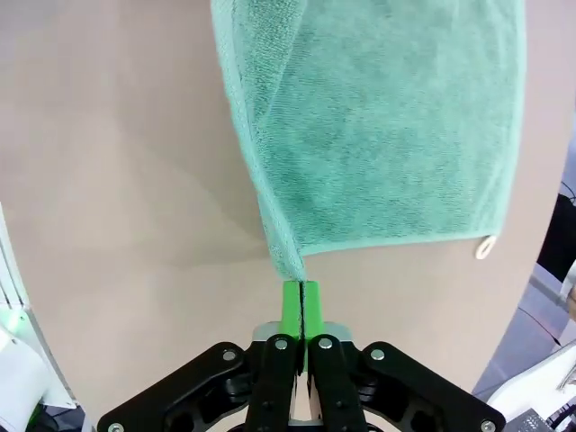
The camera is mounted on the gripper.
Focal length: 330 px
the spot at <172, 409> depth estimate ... 7.9 centimetres.
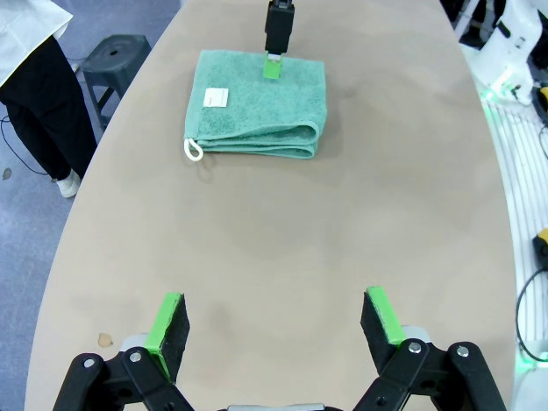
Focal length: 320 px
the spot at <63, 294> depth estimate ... 31.0 centimetres.
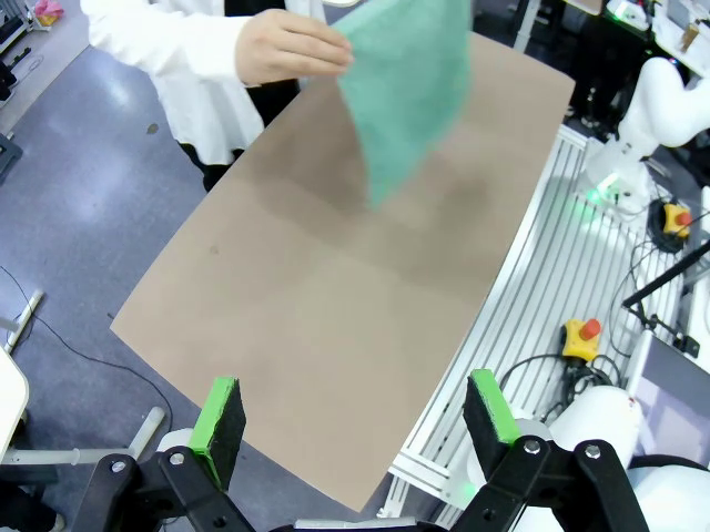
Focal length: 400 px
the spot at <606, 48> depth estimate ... 149.4 centimetres.
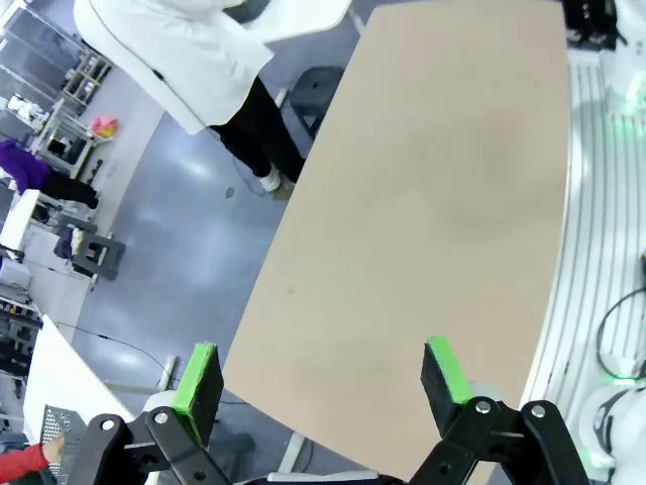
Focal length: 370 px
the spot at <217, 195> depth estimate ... 244.7 centimetres.
